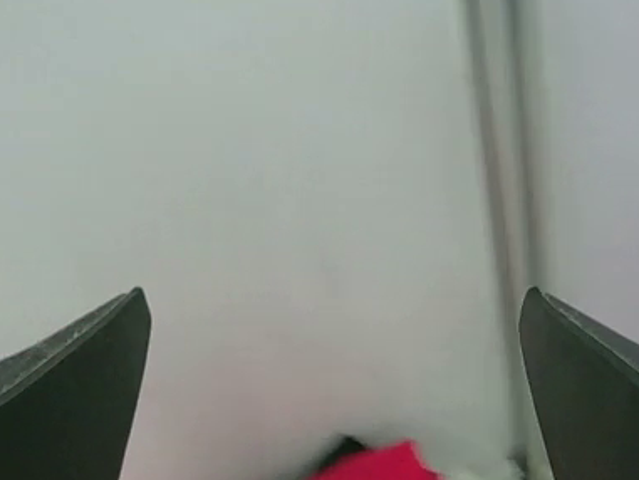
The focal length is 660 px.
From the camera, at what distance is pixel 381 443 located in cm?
53.1

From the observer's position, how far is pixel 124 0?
288mm

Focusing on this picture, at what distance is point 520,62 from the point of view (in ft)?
1.201

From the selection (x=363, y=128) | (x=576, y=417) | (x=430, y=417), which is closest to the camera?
(x=576, y=417)

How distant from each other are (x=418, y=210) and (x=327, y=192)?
6.5 centimetres

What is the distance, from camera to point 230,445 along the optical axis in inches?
18.25

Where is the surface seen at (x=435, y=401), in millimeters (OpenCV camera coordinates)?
(93, 129, 525)

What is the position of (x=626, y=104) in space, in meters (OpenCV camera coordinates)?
(0.158, -0.070, 0.329)

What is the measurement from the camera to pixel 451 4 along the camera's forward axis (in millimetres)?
344

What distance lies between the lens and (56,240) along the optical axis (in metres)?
0.331

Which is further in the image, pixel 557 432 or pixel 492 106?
pixel 492 106

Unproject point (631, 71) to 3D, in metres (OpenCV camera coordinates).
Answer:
(0.157, -0.085, 0.320)

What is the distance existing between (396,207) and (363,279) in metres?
0.054

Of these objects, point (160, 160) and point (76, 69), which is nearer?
point (76, 69)

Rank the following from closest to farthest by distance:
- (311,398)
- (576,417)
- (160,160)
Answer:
(576,417) < (160,160) < (311,398)

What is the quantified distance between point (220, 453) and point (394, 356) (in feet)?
0.460

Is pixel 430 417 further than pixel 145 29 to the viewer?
Yes

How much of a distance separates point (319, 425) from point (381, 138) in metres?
0.231

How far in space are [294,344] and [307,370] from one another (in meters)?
0.029

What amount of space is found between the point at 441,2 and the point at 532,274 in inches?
7.50

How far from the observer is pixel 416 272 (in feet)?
1.423

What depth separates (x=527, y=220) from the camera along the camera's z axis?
405 mm

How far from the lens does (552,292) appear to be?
428 millimetres
